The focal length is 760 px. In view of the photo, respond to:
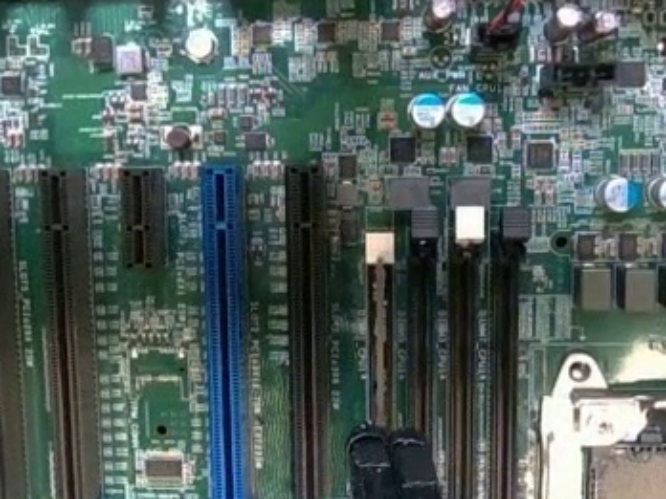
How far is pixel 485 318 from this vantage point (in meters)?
0.189

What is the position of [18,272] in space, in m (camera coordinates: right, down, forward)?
(-0.082, 0.006, 0.193)

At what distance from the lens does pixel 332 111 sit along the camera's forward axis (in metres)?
0.186

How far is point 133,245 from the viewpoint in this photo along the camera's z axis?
18.3 centimetres

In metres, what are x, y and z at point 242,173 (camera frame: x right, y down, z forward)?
(-0.023, -0.019, 0.188)

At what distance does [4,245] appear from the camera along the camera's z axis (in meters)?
0.190

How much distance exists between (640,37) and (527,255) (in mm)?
59

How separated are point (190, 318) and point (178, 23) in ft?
0.244

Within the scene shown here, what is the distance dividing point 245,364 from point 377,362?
34 millimetres

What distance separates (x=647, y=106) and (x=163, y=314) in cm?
13.1

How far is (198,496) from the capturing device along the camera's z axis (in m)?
0.200

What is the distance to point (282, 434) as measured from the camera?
0.198m

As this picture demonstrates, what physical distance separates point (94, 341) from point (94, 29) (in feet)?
0.261

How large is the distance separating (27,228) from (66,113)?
0.103 ft

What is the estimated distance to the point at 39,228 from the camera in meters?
0.192

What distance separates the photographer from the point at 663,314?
0.616 ft

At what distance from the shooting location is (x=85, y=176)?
7.43 inches

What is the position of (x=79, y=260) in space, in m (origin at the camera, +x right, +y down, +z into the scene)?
(-0.065, 0.003, 0.190)
